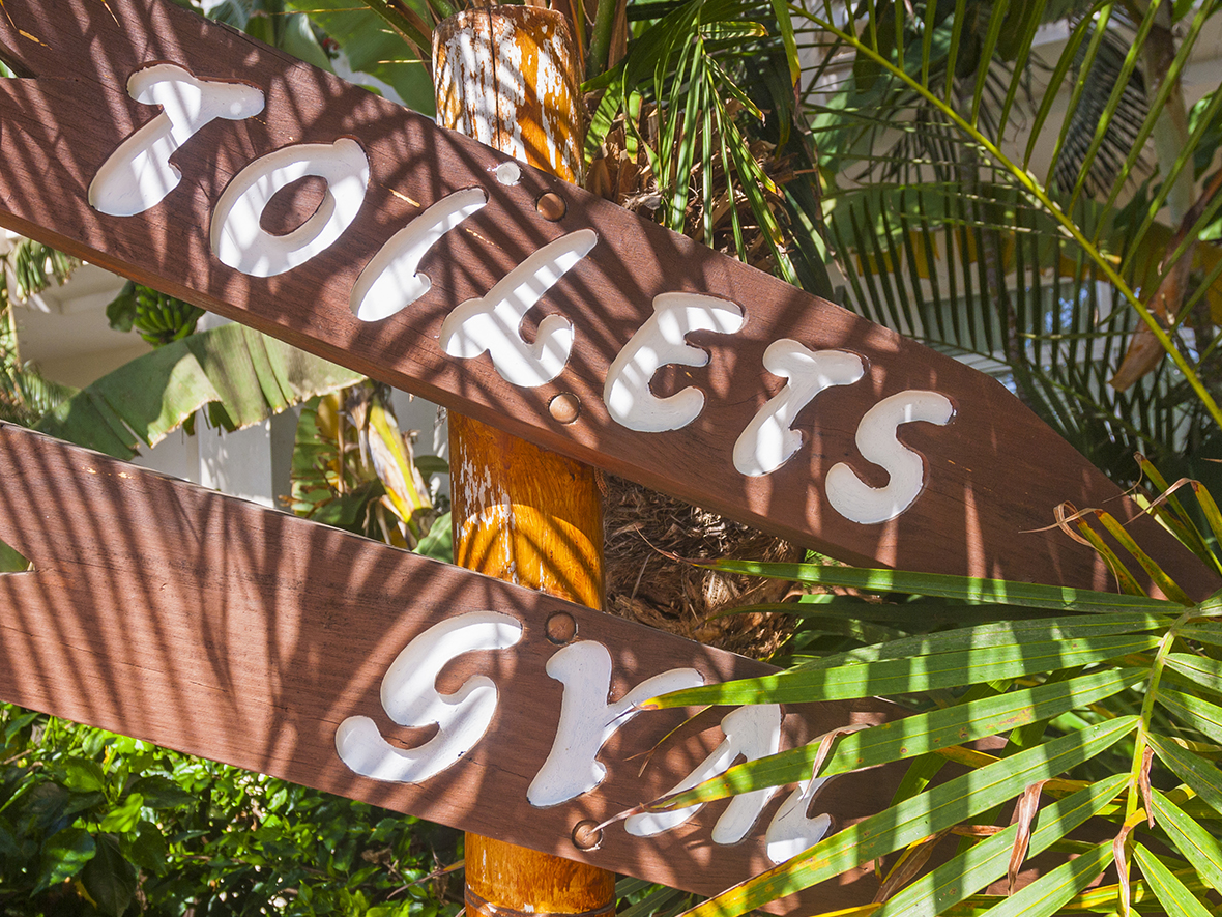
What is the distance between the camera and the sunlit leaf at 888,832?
0.582 m
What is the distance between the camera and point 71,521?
0.631 m
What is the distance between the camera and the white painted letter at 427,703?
0.666 m
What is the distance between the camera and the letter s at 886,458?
0.725 m
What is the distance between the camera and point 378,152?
0.668 m
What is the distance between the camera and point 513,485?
0.734 m
